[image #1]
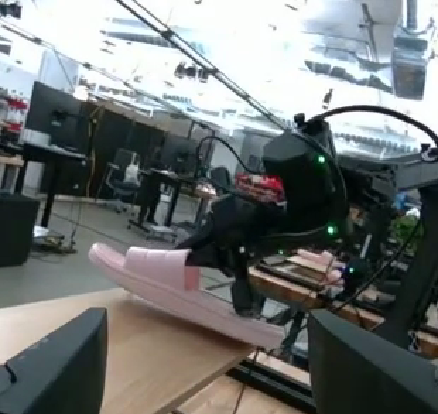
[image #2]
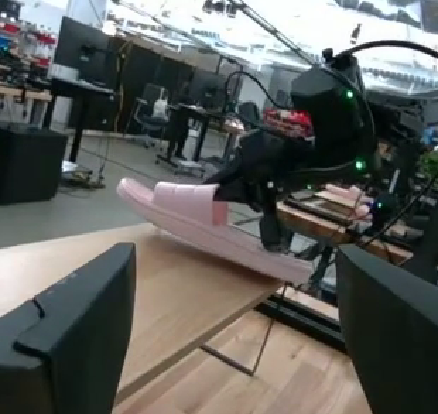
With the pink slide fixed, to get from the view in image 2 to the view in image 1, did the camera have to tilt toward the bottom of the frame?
No.
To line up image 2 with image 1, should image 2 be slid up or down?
Down.
